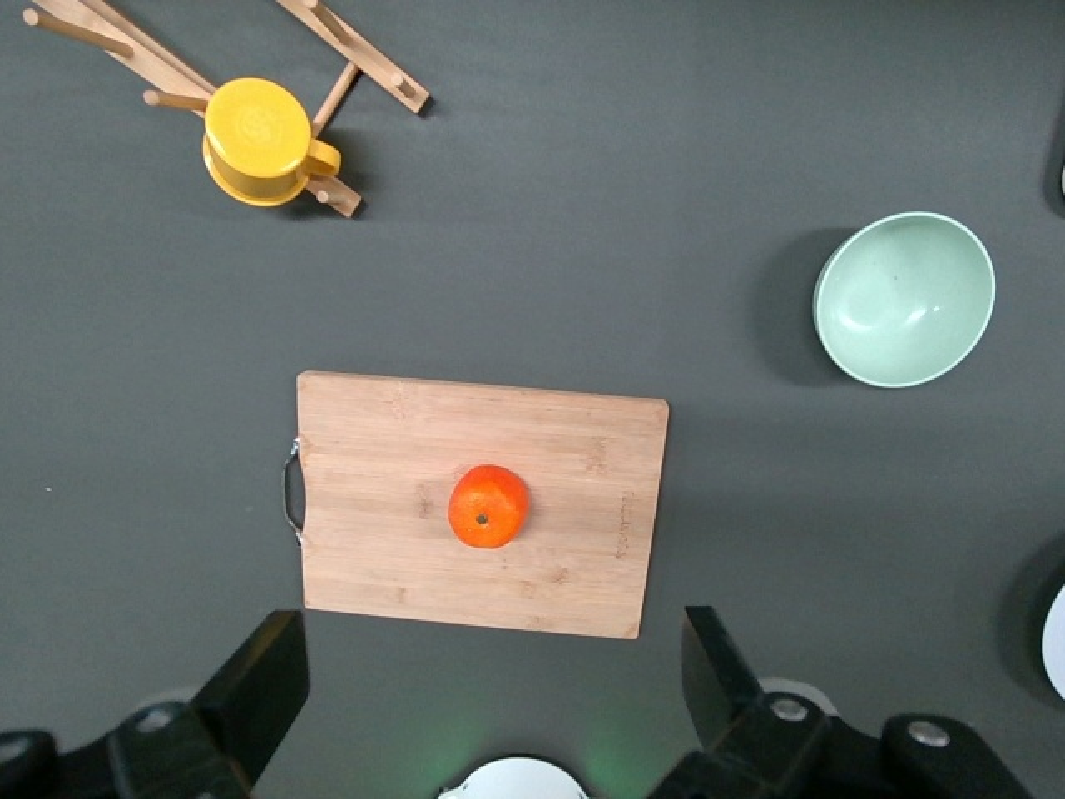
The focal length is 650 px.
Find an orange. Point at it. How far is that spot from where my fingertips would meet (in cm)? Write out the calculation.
Where the fingertips would meet: at (496, 650), depth ≈ 16.4 cm
Orange: at (488, 506), depth ≈ 53.4 cm
Ahead = object depth - fingertip depth = 53.4 - 16.4 = 37.0 cm
Right of the fingertips ≈ -3.0 cm
Down from the fingertips ≈ 2.1 cm
Total distance = sqrt(ahead^2 + right^2 + down^2) = sqrt(37.0^2 + (-3.0)^2 + 2.1^2) = 37.2 cm
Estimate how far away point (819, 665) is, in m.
0.64
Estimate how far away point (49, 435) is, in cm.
60.8
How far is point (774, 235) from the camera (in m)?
0.54
